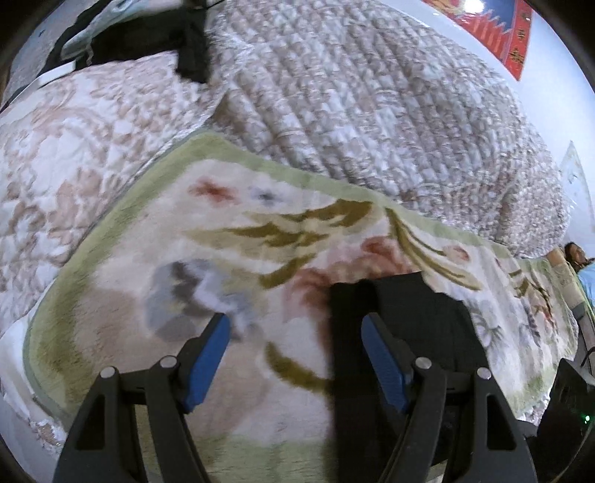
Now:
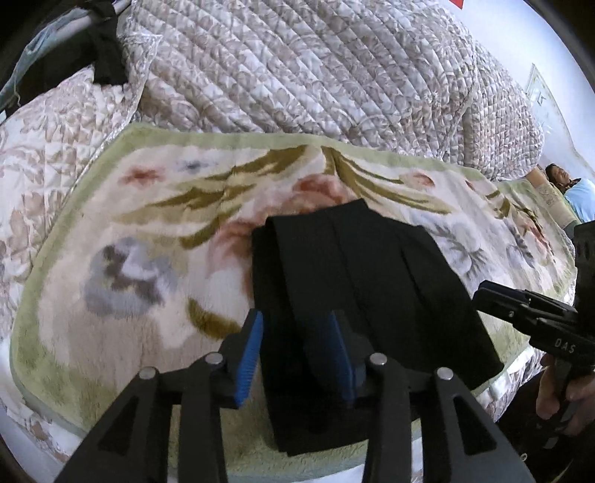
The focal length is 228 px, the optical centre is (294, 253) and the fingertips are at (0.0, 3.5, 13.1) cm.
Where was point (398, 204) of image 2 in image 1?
[441, 277]
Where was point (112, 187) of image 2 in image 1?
[182, 195]
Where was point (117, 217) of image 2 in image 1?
[189, 231]
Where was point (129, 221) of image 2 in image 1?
[203, 241]
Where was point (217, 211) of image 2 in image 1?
[293, 255]
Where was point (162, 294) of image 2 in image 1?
[241, 332]
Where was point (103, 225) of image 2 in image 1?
[172, 235]
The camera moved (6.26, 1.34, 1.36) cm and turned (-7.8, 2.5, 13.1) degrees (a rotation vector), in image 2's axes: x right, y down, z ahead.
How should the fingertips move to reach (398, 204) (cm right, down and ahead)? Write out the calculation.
Match in image 1: (441, 277)
Lens distortion: too large to triangulate
Depth ≈ 28.0 cm
Right of the camera ≈ 14.1 cm
Down from the camera ≈ -6.7 cm
Offset = (right, down, depth) - fingertips = (14.1, -6.7, 28.0) - (0.0, 3.5, 13.1) = (14.1, -10.2, 14.9) cm
Is that point where the fingertips would close? no
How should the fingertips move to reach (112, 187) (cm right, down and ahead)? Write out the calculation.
Match in image 1: (182, 195)
Lens distortion: too large to triangulate
Depth ≈ 18.9 cm
Right of the camera ≈ -20.5 cm
Down from the camera ≈ -7.5 cm
Offset = (right, down, depth) - fingertips = (-20.5, -7.5, 18.9) - (0.0, 3.5, 13.1) = (-20.5, -11.0, 5.8) cm
Is that point where the fingertips would close? no
